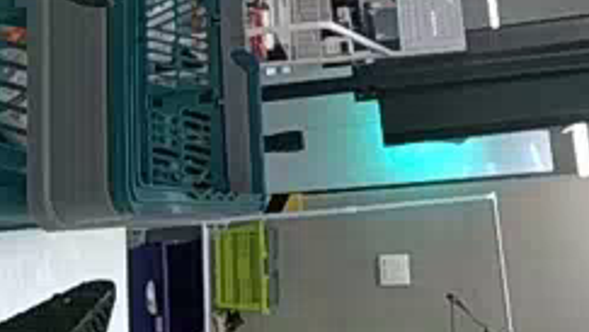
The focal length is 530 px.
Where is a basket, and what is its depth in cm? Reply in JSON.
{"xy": [243, 267], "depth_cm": 200.2}
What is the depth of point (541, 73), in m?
1.54
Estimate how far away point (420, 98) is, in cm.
159.2
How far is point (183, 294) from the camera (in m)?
2.04
